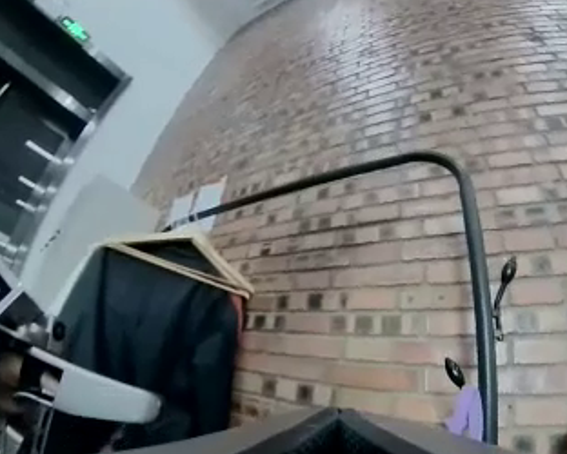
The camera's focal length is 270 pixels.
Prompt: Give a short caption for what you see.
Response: Dark garment hanging on a clothes rack

Prompt: which is deeper the pole seen at (x=477, y=280) or the point at (x=462, y=60)
Response: The point at (x=462, y=60)

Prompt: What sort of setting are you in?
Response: Indoors, beside a brick wall

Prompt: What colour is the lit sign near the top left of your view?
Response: Green

Prompt: need distance the point at (x=195, y=367) to the pole seen at (x=477, y=280)
Roughly is fine. Spell it out.
Response: Six hundred eighty-seven millimetres

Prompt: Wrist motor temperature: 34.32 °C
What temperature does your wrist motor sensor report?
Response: 34.32 °C

